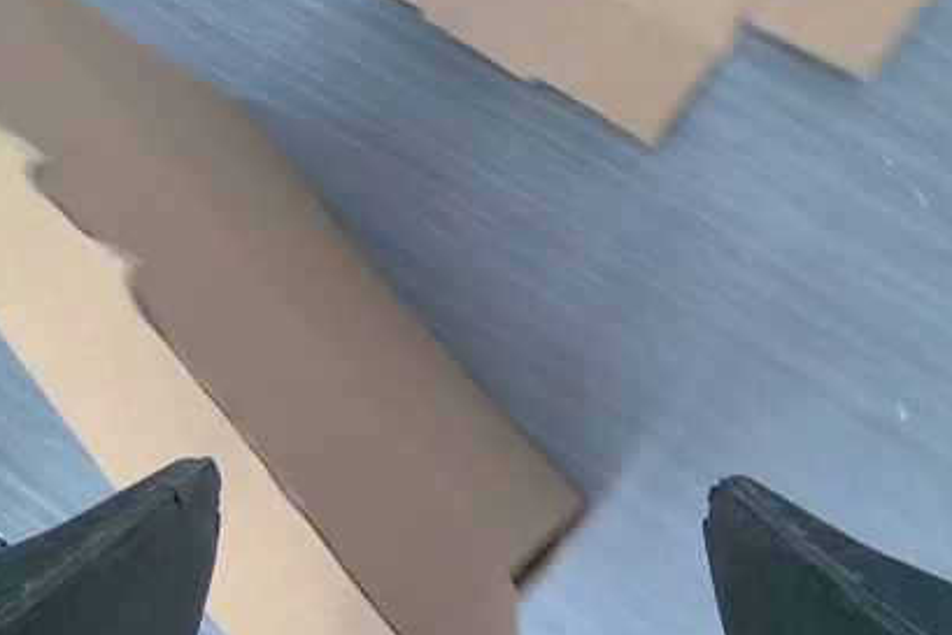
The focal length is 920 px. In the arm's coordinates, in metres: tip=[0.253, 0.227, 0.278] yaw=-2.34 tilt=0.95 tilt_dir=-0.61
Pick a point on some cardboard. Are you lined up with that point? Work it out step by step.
Cardboard: pixel (159, 268)
Going straight down, the gripper lands at: (593, 451)
Gap right in the image ≈ -0.081 m
Gap up in the image ≈ 0.045 m
Image right, in the arm's axes = (cos(yaw), sin(yaw)) = (cos(-2.34), sin(-2.34)) = (-0.696, -0.718)
Image up, in the arm's axes = (-sin(yaw), cos(yaw)) = (0.718, -0.696)
Move = gap right × image right + gap up × image up = -0.081 × (-0.696, -0.718) + 0.045 × (0.718, -0.696) = (0.089, 0.027) m
Goal = tip + move = (0.253, 0.227) + (0.089, 0.027) = (0.342, 0.254) m
Length of the move = √(0.089² + 0.027²) = 0.093 m
Lined up (within 0.02 m)? 0.093 ≥ 0.02, so no
